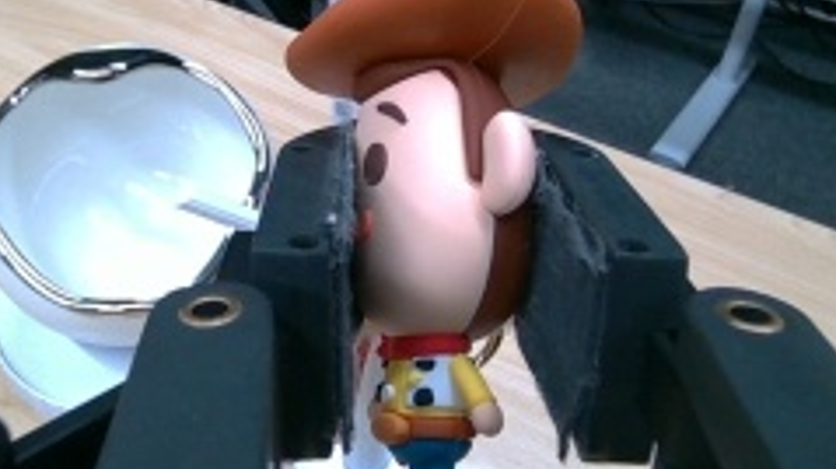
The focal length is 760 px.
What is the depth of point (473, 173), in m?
0.096
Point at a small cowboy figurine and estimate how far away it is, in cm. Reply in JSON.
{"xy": [442, 43], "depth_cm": 10.5}
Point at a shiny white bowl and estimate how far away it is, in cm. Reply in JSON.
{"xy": [120, 145], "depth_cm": 37.6}
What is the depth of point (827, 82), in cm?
165.0
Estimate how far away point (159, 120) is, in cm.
36.8
